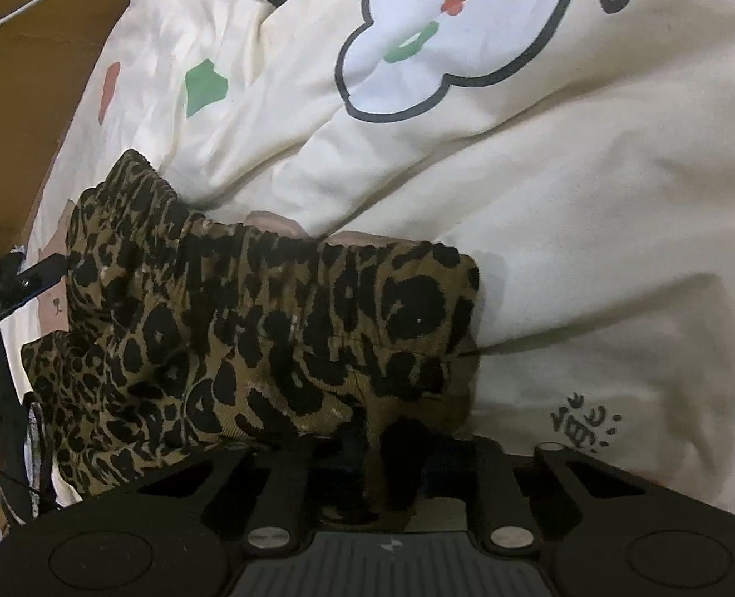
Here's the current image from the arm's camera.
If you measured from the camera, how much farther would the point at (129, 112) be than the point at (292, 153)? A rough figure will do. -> 4 inches
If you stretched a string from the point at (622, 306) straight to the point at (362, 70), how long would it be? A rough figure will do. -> 6 inches
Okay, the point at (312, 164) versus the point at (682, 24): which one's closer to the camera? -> the point at (682, 24)
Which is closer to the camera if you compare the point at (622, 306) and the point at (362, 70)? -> the point at (622, 306)
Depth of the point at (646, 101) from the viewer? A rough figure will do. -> 4 inches
